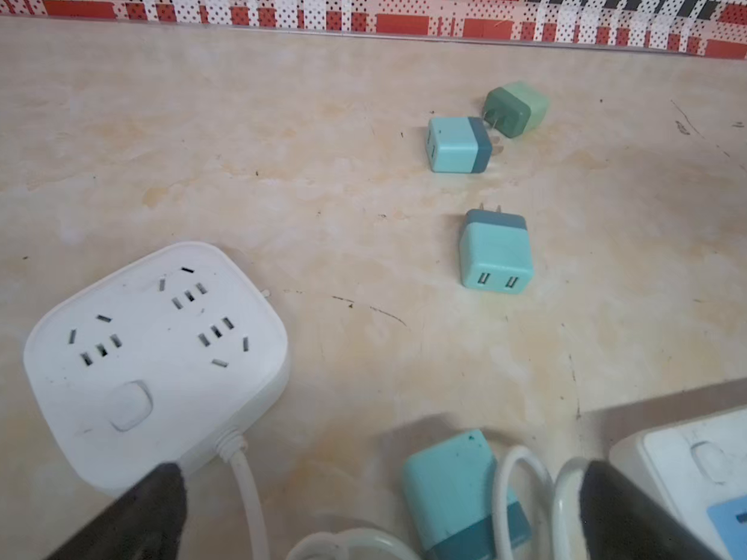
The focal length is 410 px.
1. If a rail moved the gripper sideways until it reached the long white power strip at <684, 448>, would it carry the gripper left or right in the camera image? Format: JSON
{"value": "right"}
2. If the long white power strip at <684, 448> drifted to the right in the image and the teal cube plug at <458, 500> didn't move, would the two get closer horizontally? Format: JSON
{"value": "no"}
